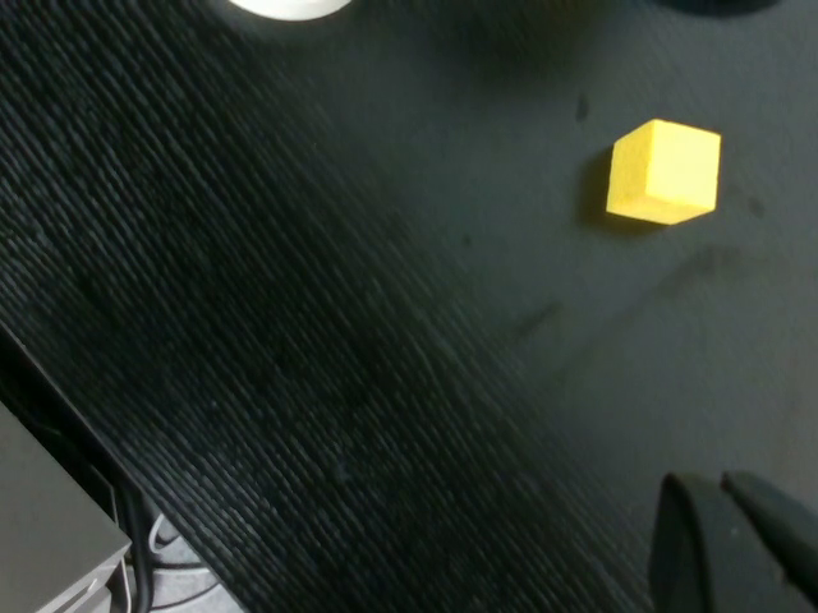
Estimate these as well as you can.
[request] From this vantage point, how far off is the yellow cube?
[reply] 13.4 inches
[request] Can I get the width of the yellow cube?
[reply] 1.9 inches
